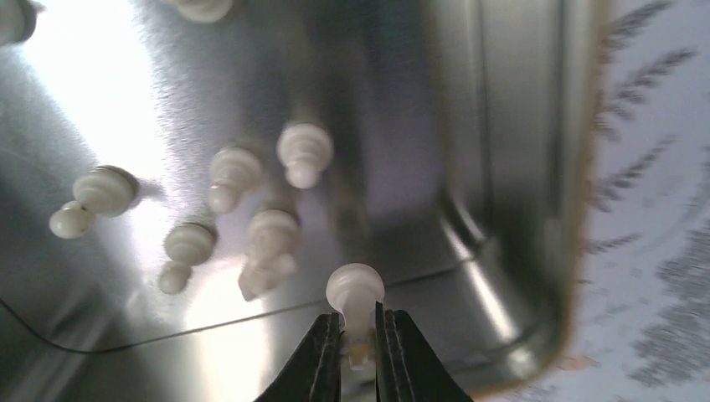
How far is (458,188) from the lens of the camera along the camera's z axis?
12.5 centimetres

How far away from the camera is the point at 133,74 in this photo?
9.8cm

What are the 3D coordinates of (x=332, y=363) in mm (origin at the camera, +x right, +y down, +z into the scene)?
(-5, 32, 73)

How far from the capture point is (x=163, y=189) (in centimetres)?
11.5

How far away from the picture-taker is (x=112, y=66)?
0.096m

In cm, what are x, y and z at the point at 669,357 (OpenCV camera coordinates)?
(17.1, 8.4, 19.5)

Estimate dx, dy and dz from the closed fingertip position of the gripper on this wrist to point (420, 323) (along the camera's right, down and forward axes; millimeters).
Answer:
(20, 6, 26)

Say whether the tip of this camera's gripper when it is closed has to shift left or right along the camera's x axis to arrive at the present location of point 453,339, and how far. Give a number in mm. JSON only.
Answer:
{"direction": "right", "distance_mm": 28}

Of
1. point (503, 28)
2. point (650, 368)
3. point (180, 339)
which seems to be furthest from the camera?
point (650, 368)

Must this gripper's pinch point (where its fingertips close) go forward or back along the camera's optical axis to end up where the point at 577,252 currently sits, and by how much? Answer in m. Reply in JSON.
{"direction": "back", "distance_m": 0.019}

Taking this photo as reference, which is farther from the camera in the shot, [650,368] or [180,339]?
[650,368]

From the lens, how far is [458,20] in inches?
3.92

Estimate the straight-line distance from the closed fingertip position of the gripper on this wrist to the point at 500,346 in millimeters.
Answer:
40

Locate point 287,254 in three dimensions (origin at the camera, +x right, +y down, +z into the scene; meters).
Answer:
(-0.021, 0.016, 0.112)

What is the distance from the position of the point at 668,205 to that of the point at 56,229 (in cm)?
21.1

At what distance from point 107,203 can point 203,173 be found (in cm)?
2.9

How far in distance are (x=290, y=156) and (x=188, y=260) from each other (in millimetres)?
48

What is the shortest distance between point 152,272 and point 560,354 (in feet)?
0.437

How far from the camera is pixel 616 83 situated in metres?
0.117

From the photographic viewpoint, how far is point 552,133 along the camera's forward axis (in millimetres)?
75

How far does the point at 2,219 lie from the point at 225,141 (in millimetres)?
78

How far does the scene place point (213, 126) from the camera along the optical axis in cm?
10.7

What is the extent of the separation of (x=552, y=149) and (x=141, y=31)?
0.344 ft

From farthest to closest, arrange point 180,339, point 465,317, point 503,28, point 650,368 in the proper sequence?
point 650,368 > point 180,339 > point 465,317 > point 503,28

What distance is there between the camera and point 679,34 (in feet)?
0.364

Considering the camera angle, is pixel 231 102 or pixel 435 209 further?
pixel 435 209

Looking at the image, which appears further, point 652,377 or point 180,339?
point 652,377
